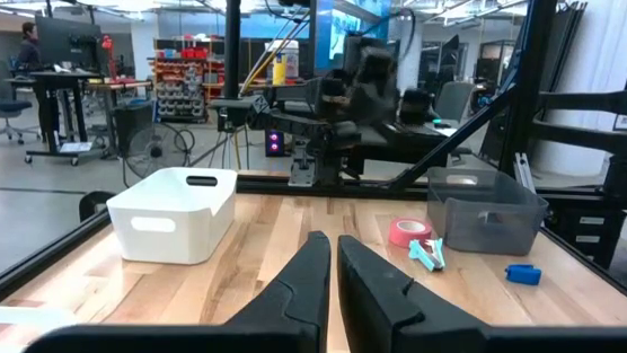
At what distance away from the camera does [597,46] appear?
2783 mm

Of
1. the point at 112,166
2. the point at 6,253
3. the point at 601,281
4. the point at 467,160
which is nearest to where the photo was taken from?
the point at 601,281

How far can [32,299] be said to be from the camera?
33.2 cm

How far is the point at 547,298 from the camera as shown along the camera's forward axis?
0.379m

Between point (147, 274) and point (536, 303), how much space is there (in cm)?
39.8

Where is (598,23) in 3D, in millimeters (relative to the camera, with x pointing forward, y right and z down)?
(2771, 2090, -1127)

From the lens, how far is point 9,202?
2218 millimetres

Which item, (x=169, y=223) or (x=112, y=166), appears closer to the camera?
(x=169, y=223)

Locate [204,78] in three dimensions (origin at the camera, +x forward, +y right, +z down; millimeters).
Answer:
(3564, -1072, -962)

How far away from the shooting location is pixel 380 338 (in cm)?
6.6

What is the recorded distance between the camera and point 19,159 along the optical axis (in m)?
2.925

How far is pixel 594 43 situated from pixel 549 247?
123.02 inches

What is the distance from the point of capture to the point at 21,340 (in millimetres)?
290

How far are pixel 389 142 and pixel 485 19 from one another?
3.247 m

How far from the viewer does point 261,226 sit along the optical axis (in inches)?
18.52

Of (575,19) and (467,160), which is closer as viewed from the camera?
(467,160)

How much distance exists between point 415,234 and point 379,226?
47 millimetres

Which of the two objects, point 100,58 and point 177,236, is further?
point 100,58

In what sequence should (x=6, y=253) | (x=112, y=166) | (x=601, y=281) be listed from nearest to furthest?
1. (x=601, y=281)
2. (x=6, y=253)
3. (x=112, y=166)

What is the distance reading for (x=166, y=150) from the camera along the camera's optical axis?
9.718ft

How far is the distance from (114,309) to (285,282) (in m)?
0.323

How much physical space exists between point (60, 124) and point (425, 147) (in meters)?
3.548

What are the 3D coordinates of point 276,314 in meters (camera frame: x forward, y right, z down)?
(0.061, -0.006, 0.023)
